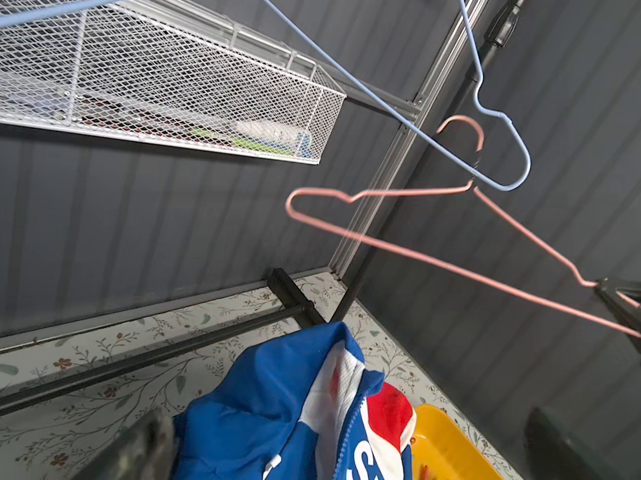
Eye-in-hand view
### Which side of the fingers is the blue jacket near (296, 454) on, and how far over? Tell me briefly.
4.1 cm left, more or less.

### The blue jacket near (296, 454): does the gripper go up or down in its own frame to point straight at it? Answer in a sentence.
Move down.

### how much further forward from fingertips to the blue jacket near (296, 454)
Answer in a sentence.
It's 13.0 cm.

